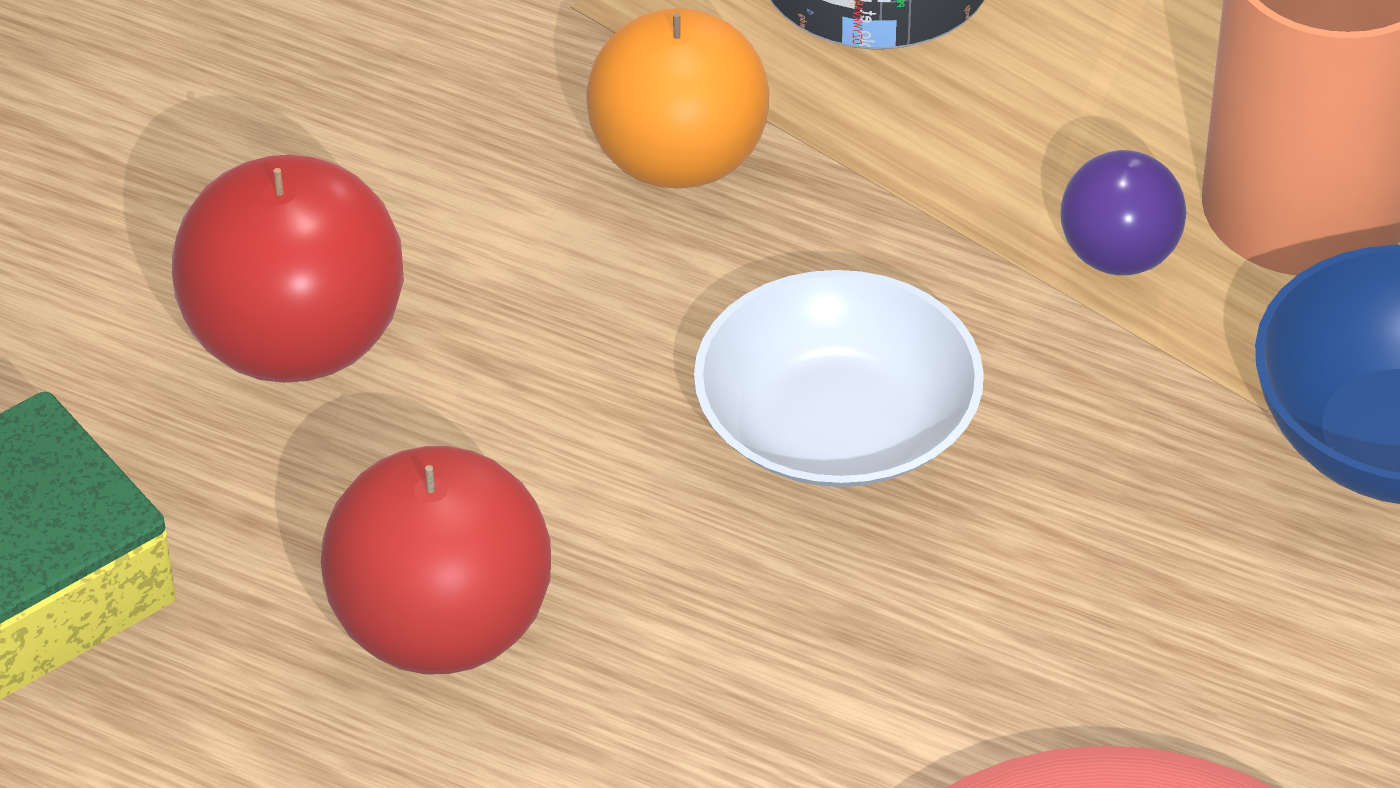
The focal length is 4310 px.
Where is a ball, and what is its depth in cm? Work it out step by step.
Location: (1123, 212)
Opposite edges: (1079, 257), (1167, 168)
Apparent size = sqrt((1167 - 1079)^2 + (257 - 168)^2) = 125 px
Real size: about 4.2 cm
Distance from the camera = focal length * real size / apparent size = 4310 * 4.2 / 125 = 144.8 cm
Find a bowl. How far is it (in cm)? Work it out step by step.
Location: (838, 377)
Opposite edges: (695, 378), (982, 378)
Apparent size = 982 - 695 = 287 px
Real size: about 9.5 cm
Distance from the camera = focal length * real size / apparent size = 4310 * 9.5 / 287 = 142.7 cm
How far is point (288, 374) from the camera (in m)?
1.425
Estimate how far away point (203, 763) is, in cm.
134.4
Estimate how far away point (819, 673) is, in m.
1.366
